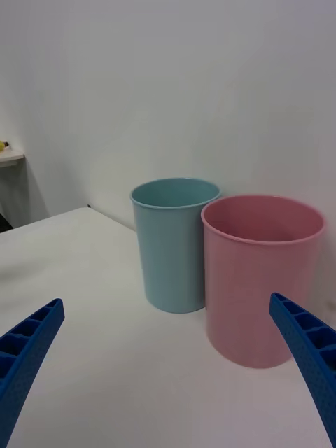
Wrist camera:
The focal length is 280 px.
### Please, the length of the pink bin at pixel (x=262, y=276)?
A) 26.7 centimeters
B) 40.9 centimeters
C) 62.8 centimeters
A

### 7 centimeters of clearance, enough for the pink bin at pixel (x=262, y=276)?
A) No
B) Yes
A

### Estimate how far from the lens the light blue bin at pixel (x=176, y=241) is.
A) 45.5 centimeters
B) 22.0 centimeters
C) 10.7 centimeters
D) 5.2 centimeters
A

